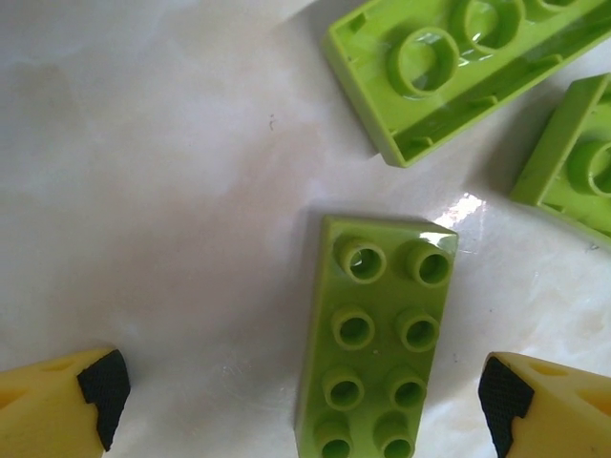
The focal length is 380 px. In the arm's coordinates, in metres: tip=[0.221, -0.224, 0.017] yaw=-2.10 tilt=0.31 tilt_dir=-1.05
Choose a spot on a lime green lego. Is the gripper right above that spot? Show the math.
Lime green lego: at (378, 353)
Spot straight below the gripper: (302, 369)
Error right in the picture ~ 0.019 m
Error up in the picture ~ 0.004 m
Picture right, in the arm's axes = (cos(yaw), sin(yaw)) = (cos(-2.10), sin(-2.10)) = (-0.505, -0.863)
Picture up, in the arm's axes = (-sin(yaw), cos(yaw)) = (0.863, -0.505)
Move = error right * picture right + error up * picture up = 0.019 * (-0.505, -0.863) + 0.004 * (0.863, -0.505) = (-0.006, -0.018) m
Target = tip + move = (0.221, -0.224) + (-0.006, -0.018) = (0.215, -0.242) m
Distance to move = sqrt((-0.006)**2 + (-0.018)**2) = 0.019 m
Lined up (within 0.02 m)? 0.019 < 0.02, so yes
